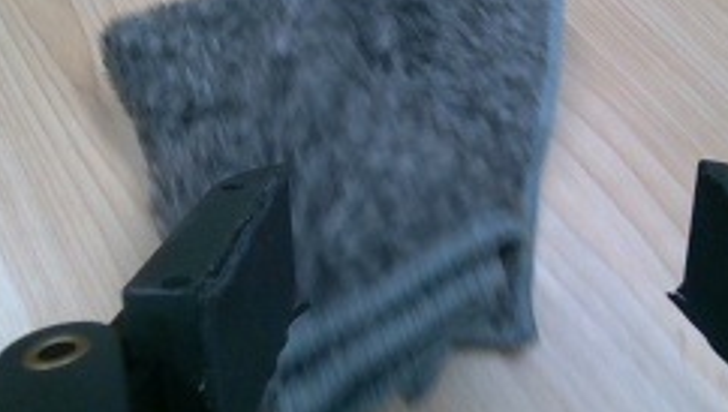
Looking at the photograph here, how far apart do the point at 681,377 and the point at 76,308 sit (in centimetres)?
16.1

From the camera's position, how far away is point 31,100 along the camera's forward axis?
197 millimetres

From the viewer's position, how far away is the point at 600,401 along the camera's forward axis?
17.2cm

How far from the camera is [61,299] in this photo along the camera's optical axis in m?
0.174

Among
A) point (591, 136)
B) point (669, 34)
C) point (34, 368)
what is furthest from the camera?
point (669, 34)

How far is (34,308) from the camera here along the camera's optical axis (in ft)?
0.567

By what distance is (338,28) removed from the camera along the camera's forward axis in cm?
17.1

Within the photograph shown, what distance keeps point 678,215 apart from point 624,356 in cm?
5.1

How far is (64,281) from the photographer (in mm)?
176

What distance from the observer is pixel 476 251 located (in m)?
0.160

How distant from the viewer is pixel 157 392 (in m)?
0.072

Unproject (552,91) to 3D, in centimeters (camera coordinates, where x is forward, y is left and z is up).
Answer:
(18.9, -5.7, 3.4)

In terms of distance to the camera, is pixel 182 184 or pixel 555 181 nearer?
pixel 182 184

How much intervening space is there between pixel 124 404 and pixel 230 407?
1.7cm

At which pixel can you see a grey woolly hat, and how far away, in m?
(356, 115), 0.164 m

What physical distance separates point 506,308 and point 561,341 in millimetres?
19

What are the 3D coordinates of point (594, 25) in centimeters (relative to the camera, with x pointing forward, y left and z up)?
(22.8, -8.5, 6.6)
